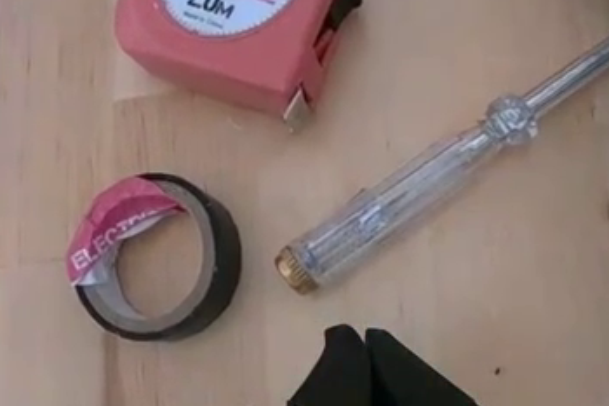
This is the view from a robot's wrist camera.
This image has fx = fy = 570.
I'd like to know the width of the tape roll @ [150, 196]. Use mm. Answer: 43 millimetres
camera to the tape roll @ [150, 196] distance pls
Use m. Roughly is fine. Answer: 0.15 metres
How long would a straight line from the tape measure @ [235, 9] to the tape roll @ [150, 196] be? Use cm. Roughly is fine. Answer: 5 centimetres
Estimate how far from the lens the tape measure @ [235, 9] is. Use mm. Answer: 142 millimetres
